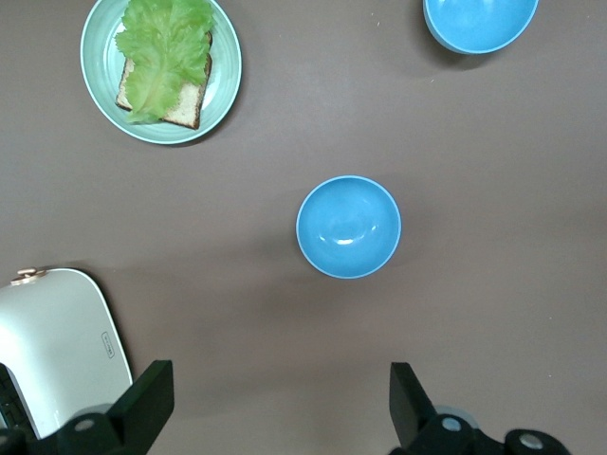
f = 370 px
Looking through the camera, the spot at (298, 113) is about 48.9 cm away.
Seen from the camera, the spot at (264, 191) lies at a depth of 50.9 cm.
Along the camera's viewing axis, the spot at (428, 405) is 11.6 cm out.
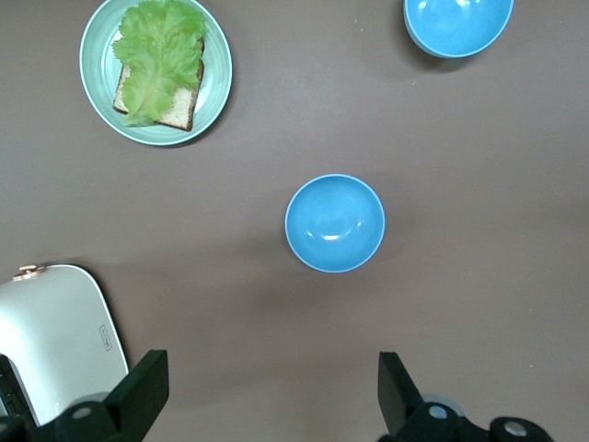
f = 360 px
Looking through the camera, the spot at (45, 258) is about 53.1 cm away.
Seen from the camera, the spot at (449, 110) lies at a depth of 50.0 cm.
Along the camera's viewing axis, the spot at (332, 319) is 55.6 cm out.
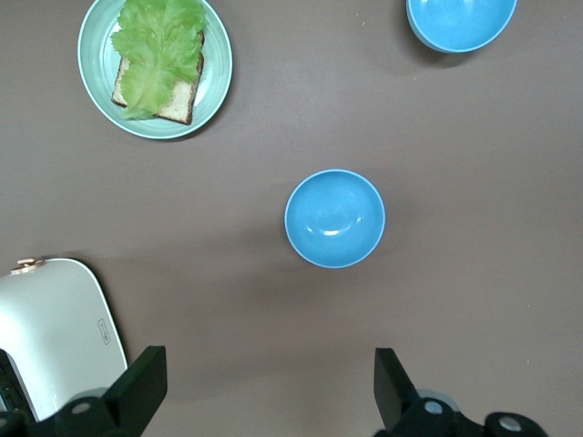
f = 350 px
Looking through the camera, the spot at (526, 127) is about 49.9 cm away.
Seen from the camera, the spot at (42, 251) lies at a depth of 52.3 cm.
Along the camera's viewing axis, the spot at (470, 77) is 48.5 cm out.
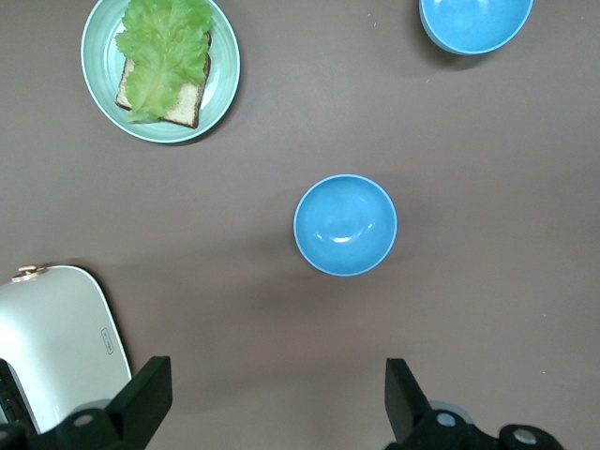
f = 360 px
Looking through the camera, the spot at (212, 266) is about 53.0 cm away.
Seen from the camera, the spot at (139, 249) lies at a depth of 52.3 cm.
Along the camera's viewing axis, the spot at (39, 408) is 39.7 cm out.
